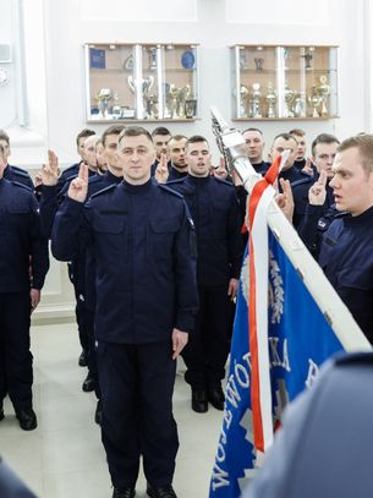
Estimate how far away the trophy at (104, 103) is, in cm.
714.1
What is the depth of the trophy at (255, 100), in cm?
765.6
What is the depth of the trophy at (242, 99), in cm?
757.0
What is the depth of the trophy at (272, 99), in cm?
769.9
